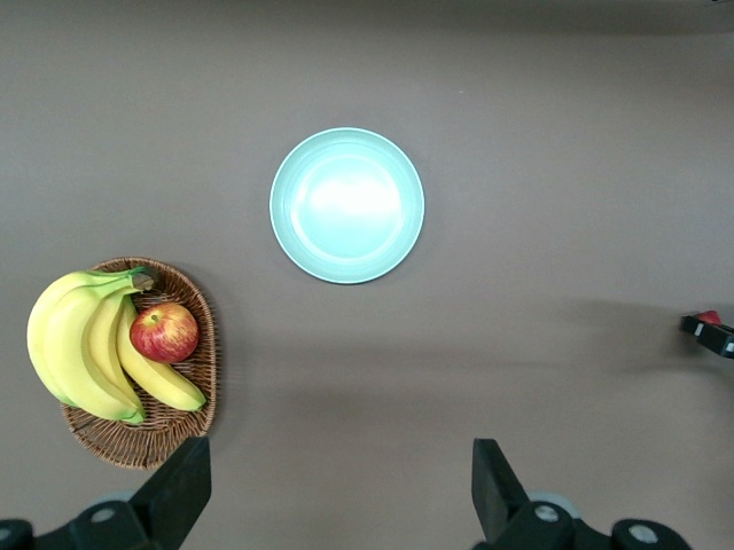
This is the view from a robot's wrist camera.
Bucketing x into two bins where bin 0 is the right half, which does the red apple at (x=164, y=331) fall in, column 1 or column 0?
column 1

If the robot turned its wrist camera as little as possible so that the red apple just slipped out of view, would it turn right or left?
right

